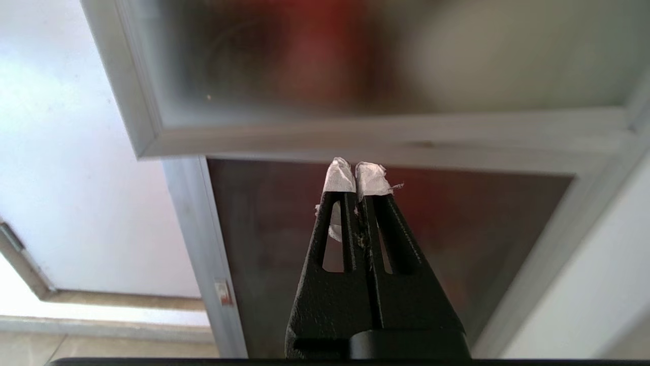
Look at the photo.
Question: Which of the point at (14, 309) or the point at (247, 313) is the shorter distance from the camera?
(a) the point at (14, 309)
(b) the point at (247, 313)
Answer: b

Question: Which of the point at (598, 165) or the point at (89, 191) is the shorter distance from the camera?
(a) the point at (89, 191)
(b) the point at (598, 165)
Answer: b

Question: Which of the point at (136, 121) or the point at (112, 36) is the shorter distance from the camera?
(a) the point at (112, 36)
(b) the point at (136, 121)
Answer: a

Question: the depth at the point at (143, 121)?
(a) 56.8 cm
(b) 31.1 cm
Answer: b

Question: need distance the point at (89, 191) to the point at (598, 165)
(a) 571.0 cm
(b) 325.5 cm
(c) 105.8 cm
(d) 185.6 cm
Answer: c

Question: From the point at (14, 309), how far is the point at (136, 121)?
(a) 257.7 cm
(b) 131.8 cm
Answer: b

